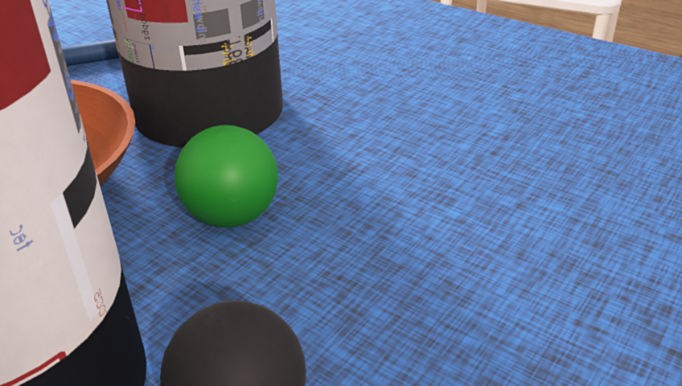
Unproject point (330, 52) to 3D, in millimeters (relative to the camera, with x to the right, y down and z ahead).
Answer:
(-6, -83, 408)

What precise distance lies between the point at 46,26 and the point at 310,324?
12.8cm

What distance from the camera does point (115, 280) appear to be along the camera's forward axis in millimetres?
190

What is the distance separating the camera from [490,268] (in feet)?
0.834

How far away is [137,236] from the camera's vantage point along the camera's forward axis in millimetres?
273

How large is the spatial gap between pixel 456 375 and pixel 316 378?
43mm

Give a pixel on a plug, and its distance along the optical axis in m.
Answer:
[90,52], 0.397 m

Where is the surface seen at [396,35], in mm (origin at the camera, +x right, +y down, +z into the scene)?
(34, -97, 426)

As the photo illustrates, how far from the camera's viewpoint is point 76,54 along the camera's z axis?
395 mm

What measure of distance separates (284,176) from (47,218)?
156 mm

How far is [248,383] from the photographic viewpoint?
174mm

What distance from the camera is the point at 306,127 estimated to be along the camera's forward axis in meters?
0.339

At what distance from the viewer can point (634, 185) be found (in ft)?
0.965

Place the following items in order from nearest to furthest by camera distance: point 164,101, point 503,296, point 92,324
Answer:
point 92,324, point 503,296, point 164,101

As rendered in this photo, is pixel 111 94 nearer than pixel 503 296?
No

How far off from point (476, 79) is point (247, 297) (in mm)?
196

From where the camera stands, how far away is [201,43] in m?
0.296

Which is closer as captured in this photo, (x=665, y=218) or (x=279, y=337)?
(x=279, y=337)
